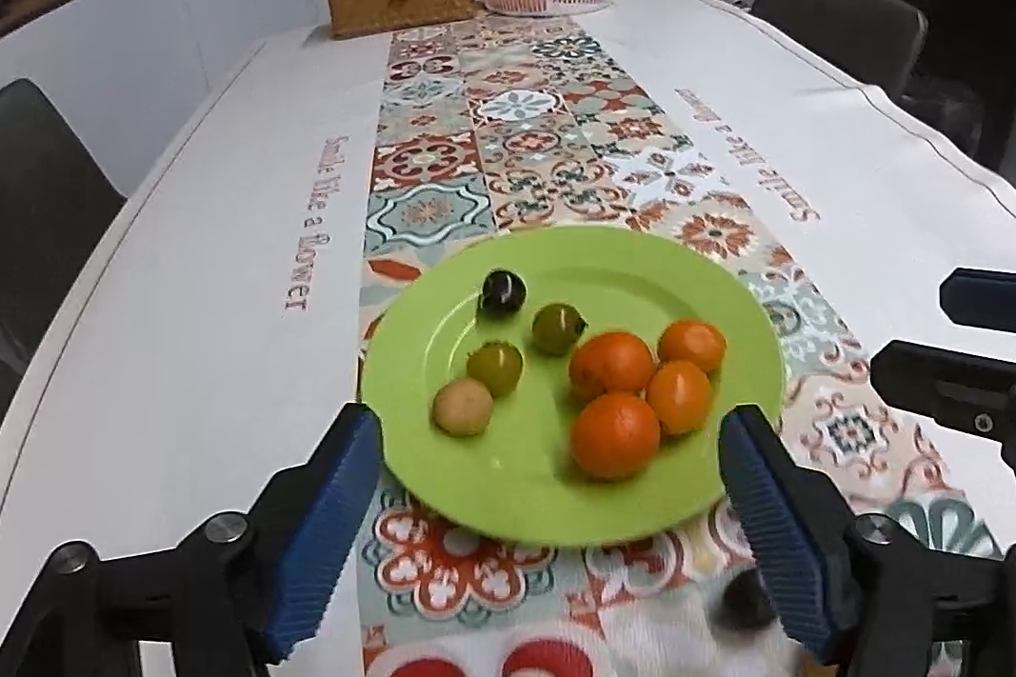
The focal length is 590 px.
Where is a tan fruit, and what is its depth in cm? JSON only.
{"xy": [464, 406], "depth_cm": 26.8}
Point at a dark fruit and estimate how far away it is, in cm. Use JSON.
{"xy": [747, 600], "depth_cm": 19.0}
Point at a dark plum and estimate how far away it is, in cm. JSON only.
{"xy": [506, 294], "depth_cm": 33.6}
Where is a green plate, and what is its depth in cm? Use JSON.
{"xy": [423, 359], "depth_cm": 31.1}
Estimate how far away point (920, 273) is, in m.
0.36
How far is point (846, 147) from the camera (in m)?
0.52
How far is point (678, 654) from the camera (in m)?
0.19
